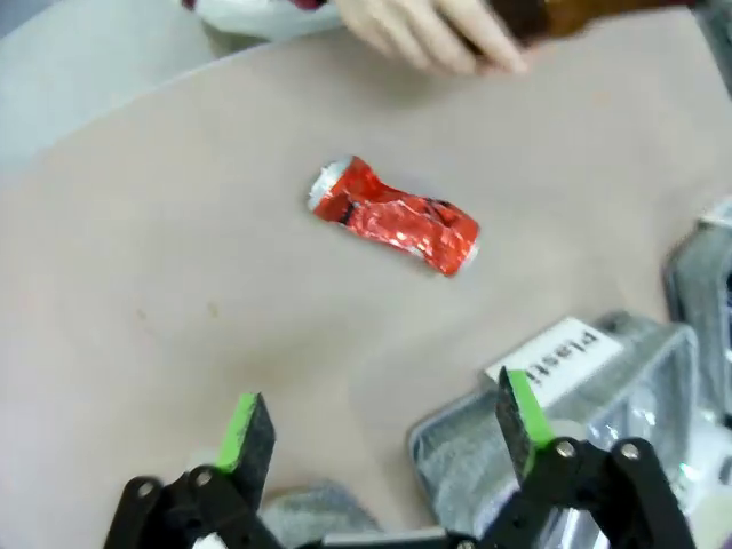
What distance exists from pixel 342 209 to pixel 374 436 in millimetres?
192

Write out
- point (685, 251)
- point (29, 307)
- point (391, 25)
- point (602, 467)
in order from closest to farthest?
point (602, 467)
point (391, 25)
point (29, 307)
point (685, 251)

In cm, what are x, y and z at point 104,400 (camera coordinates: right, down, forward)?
(-21.5, 9.8, 28.4)

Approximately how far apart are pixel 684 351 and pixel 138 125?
0.54m

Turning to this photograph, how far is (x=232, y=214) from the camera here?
0.31 m

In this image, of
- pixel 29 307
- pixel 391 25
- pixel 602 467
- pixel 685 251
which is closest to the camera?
pixel 602 467

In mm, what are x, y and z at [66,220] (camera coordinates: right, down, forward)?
(-242, -49, 273)

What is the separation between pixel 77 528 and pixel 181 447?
0.520 feet

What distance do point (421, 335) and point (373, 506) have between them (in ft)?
0.54

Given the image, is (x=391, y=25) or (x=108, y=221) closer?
(x=391, y=25)

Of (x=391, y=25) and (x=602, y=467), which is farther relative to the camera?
(x=391, y=25)

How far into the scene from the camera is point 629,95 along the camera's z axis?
1.324 ft

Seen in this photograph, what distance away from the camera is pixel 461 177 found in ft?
1.15

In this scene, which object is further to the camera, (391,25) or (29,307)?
(29,307)

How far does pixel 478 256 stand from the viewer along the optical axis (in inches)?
14.09

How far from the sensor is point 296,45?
0.31 meters

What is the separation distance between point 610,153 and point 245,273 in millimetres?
399

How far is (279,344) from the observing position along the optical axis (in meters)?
0.32

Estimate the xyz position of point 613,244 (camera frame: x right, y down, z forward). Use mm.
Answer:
(270, -40, 399)

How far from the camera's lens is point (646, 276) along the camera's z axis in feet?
1.36

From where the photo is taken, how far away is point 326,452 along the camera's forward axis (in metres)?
0.33

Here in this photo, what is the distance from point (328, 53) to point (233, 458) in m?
0.32

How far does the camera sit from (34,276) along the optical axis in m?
0.27
